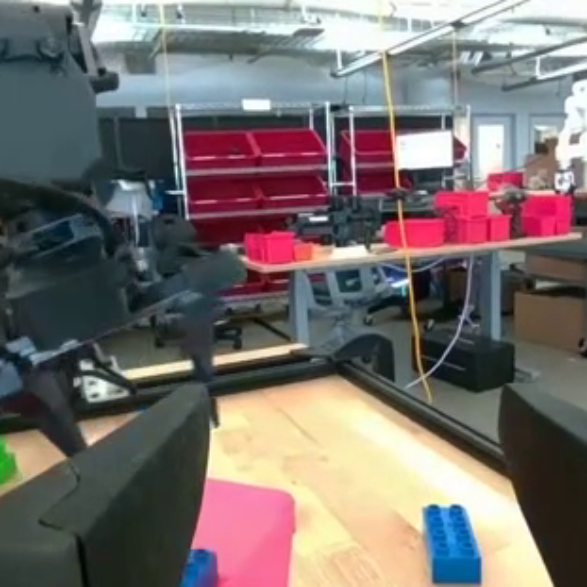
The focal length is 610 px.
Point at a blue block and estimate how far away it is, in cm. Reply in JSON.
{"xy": [453, 553], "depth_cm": 39.7}
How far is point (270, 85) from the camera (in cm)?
507.4
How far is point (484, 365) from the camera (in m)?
3.178
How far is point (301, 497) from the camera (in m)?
0.519
